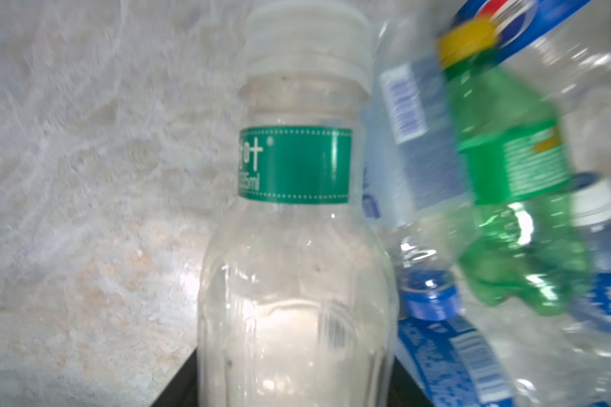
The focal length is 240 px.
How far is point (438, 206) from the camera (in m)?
0.121
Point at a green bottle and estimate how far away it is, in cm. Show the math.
Location: (527, 259)
Edge pixels: (472, 20), (535, 311)
Size in pixels = √((535 − 472)² + (311 − 20)²) = 298 px
Physical size ≈ 15.7 cm
Distance = focal length × physical size / size in pixels = 240 × 15.7 / 298 = 12.6 cm
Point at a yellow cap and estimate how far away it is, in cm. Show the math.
Location: (473, 37)
Edge pixels: (459, 25), (472, 54)
Size in pixels = √((472 − 459)² + (54 − 25)²) = 32 px
Physical size ≈ 1.7 cm
Distance = focal length × physical size / size in pixels = 240 × 1.7 / 32 = 12.8 cm
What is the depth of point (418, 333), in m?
0.145
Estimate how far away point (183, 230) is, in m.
0.171
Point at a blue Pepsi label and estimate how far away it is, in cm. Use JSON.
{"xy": [524, 9], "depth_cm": 12.7}
